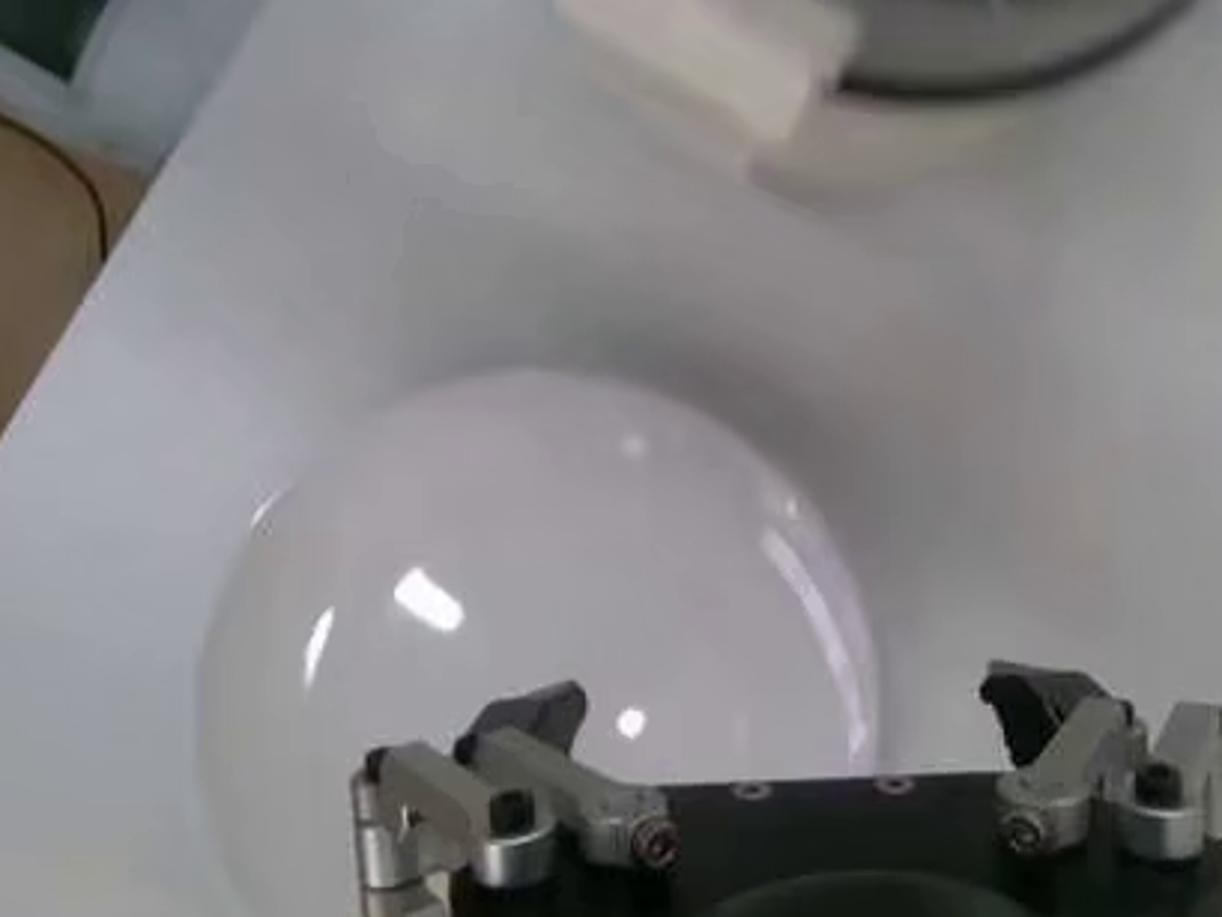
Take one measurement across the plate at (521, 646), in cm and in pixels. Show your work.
Actual size: about 30.2 cm
Opposite edges: (201, 726), (823, 523)
Apparent size = sqrt((823 - 201)^2 + (726 - 523)^2) = 654 px
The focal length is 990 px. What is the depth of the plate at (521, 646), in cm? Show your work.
Depth = focal length * actual size / apparent size = 990 * 30.2 / 654 = 45.7 cm
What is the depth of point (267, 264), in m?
0.448
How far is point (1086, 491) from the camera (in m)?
0.514
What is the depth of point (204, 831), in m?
0.450
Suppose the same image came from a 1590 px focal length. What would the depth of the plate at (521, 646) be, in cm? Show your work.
Depth = focal length * actual size / apparent size = 1590 * 30.2 / 654 = 73.4 cm
